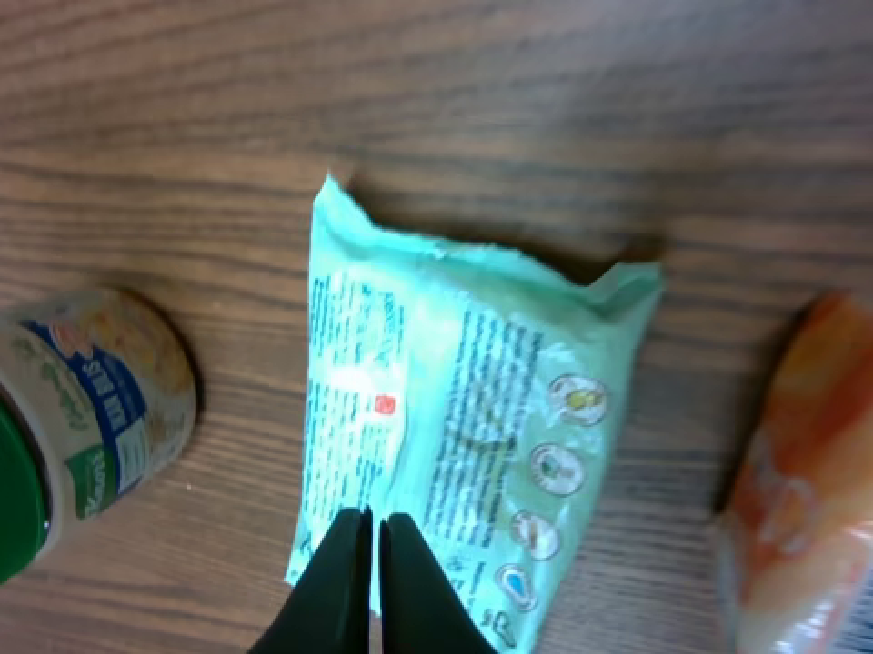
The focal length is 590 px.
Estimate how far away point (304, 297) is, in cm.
16.9
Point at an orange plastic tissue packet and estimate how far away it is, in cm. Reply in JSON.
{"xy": [844, 520], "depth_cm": 8.7}
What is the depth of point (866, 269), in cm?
12.0
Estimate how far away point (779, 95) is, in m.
0.12
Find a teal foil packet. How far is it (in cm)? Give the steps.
Pixel: (471, 353)
Edges: (307, 386), (606, 466)
Apparent size = √((606 − 307)² + (466 − 386)²) = 310 px
True size ≈ 7.3 cm
Distance from the camera = focal length × true size / apparent size = 590 × 7.3 / 310 = 13.9 cm
